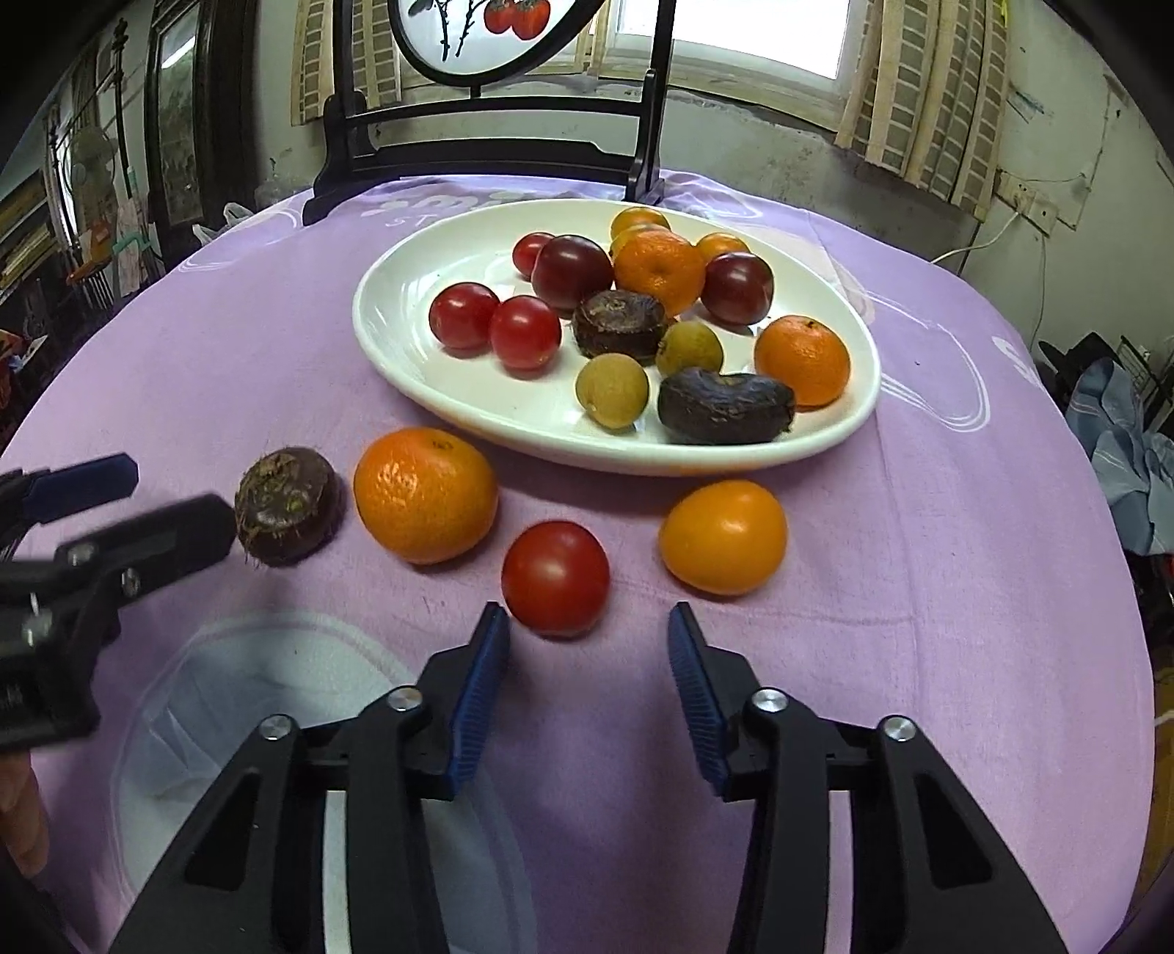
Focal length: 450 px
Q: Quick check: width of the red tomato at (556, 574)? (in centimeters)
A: I'd put it at 2.8 centimeters.
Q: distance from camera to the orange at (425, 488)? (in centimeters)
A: Its depth is about 11.4 centimeters.
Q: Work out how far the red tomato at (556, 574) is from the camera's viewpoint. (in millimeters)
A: The camera is 112 millimeters from the red tomato at (556, 574).
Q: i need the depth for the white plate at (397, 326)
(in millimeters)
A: Maybe 183 millimeters.
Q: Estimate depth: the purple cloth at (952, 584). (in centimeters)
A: About 13.8 centimeters from the camera.
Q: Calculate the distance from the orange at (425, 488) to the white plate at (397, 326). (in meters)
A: 0.113 meters
